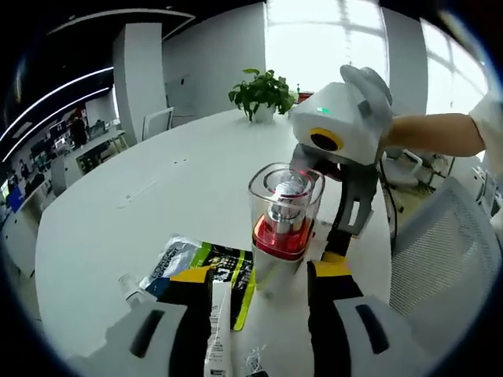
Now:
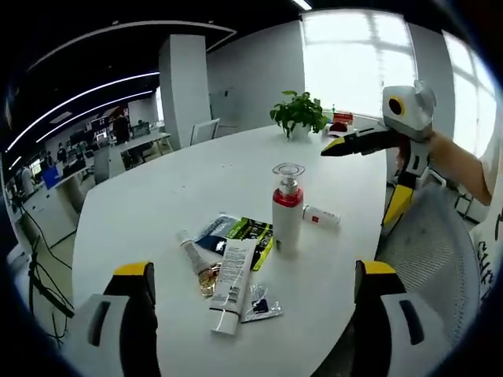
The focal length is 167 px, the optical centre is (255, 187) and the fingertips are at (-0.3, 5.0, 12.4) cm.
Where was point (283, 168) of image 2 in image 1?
[272, 183]
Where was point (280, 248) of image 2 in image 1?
[272, 296]
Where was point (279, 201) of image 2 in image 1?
[272, 248]
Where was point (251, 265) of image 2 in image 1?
[230, 323]
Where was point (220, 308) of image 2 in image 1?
out of view
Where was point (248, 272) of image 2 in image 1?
[229, 335]
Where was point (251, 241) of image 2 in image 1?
[223, 286]
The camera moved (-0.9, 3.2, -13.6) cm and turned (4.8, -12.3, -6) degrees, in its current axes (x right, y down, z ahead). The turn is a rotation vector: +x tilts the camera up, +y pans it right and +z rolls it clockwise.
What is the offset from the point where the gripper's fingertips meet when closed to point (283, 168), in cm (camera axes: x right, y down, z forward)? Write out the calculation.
Same point in image 1: (272, 183)
Lens distortion: small
Corrected for the turn = (272, 183) rotated by (-4.8, 12.3, 6) degrees = (309, 201)
Parallax in y = 201 − 168 = 33 px
Pixels from centre = 201 − 187 = 14 px
Depth = (focal length × move down − pixels from centre × move ahead) ÷ parallax = (167 × 3.2 − 14 × (-13.6)) ÷ 33 = (534.4 − (-190.4)) ÷ 33 = 724.8 ÷ 33 = 22.0 cm
Right of the camera = (x − centre x) × depth ÷ focal length = (283 − 255) × 22.0 ÷ 167 = 3.7 cm
Down from the camera = (y − centre y) × depth ÷ focal length = (168 − 187) × 22.0 ÷ 167 = -2.5 cm
Offset = (right, down, depth) − fingertips = (3.7, -2.5, 22.0) − (-0.3, 5.0, 12.4) = (4.0, -7.5, 9.6) cm
Between the fingers? no
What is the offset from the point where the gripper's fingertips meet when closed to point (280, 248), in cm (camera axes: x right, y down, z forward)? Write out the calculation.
Same point in image 1: (272, 296)
Lens distortion: too large to triangulate
Depth ≈ 27.3 cm
Right of the camera ≈ 4.4 cm
Down from the camera ≈ 10.5 cm
Offset = (right, down, depth) − fingertips = (4.4, 10.5, 27.3) − (-0.3, 5.0, 12.4) = (4.7, 5.5, 14.9) cm
Between the fingers? no
